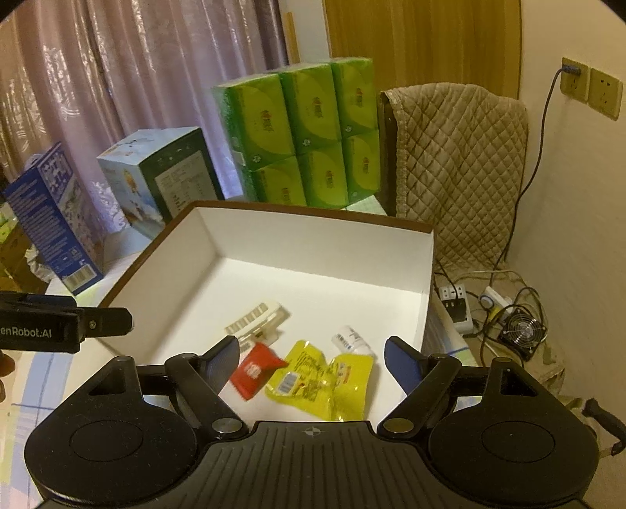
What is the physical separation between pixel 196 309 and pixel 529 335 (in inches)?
29.23

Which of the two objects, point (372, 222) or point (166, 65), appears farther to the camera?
point (166, 65)

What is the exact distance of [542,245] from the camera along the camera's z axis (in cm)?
61.9

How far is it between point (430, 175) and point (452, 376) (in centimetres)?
59.5

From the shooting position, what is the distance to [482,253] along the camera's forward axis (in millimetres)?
760

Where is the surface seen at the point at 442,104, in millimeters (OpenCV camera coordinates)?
(270, -348, 496)

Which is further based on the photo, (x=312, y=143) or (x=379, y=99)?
(x=379, y=99)

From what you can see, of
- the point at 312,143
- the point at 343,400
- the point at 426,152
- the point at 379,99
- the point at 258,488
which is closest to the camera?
the point at 258,488

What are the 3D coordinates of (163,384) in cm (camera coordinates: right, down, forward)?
(-4.7, 3.6, 7.9)

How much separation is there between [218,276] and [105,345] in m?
0.234

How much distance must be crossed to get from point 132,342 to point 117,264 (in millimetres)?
279

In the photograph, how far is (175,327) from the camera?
39.2cm

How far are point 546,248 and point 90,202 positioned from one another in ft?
6.735

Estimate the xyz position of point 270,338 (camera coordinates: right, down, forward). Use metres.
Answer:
(-0.053, 0.083, 0.354)

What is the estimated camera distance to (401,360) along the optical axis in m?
0.111

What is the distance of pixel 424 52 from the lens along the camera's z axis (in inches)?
17.60

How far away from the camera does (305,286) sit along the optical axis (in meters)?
0.415

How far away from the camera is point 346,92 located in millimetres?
397

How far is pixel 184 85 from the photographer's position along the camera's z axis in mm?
1076

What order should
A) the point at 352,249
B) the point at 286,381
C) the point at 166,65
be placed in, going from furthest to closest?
the point at 166,65 → the point at 352,249 → the point at 286,381

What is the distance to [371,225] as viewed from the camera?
0.325 meters

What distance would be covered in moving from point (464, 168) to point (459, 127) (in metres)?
0.104
